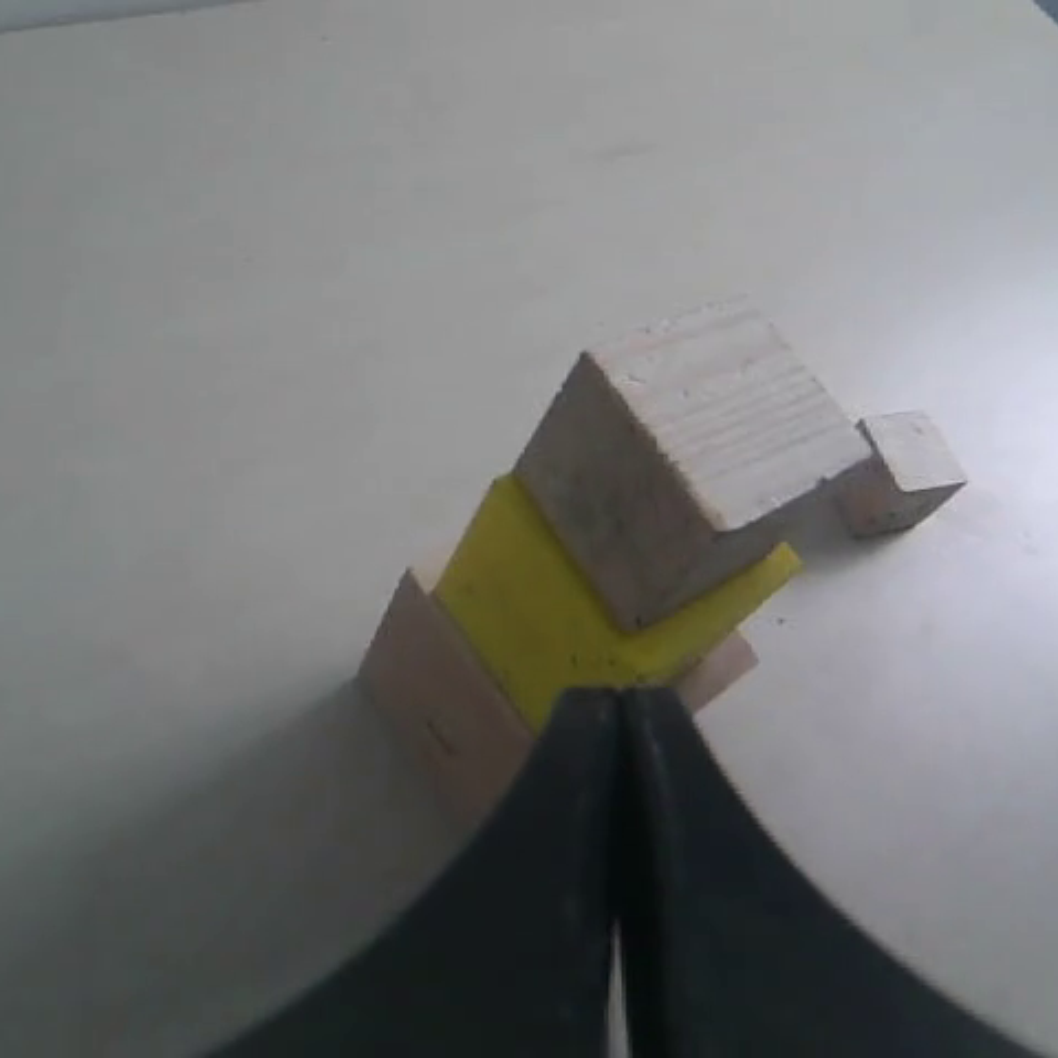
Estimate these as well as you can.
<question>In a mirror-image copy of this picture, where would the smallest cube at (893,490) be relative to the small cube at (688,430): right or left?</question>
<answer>left</answer>
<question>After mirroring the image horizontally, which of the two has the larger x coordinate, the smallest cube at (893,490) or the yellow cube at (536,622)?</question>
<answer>the yellow cube</answer>
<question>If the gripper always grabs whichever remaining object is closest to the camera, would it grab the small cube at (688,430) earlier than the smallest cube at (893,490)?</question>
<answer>yes</answer>
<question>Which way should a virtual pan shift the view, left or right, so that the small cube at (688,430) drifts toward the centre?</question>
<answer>right</answer>
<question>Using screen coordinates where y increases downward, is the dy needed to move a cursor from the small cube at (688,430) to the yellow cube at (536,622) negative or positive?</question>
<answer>positive</answer>
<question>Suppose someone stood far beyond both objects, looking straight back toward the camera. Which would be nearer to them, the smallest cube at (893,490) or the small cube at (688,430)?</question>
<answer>the smallest cube</answer>
